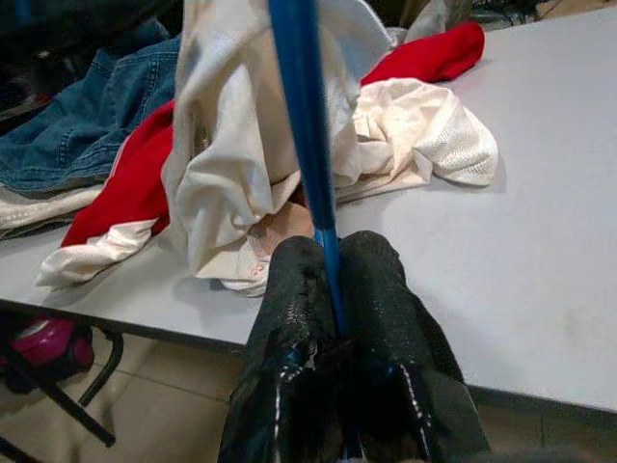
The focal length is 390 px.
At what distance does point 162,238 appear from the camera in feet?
1.287

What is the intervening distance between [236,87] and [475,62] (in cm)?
46.0

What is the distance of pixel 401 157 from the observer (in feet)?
1.097

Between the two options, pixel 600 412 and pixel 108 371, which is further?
pixel 108 371

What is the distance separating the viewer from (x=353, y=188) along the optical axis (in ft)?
1.076

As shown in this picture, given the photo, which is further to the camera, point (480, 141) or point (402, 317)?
point (480, 141)

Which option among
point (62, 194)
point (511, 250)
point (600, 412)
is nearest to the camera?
point (600, 412)

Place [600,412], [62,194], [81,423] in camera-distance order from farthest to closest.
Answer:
[81,423] → [62,194] → [600,412]

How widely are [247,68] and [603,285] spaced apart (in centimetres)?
22.9

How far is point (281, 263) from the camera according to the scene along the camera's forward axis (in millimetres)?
80

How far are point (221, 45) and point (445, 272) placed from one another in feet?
0.613

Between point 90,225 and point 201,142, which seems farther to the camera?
point 90,225

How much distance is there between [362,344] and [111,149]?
1.619 feet

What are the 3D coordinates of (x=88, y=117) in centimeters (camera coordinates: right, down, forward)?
(-32.7, -15.8, 55.9)

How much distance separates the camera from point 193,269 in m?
0.262

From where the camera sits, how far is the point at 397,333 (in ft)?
0.202

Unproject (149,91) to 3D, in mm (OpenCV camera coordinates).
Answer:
(-215, -178, 508)

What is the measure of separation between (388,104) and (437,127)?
3.28 inches

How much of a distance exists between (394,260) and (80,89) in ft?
2.089

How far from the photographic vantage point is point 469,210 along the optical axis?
0.971 ft

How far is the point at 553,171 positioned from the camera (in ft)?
1.040

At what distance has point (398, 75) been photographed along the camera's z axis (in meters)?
0.522

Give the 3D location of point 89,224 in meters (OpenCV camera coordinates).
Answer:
(-0.232, -0.002, 0.398)
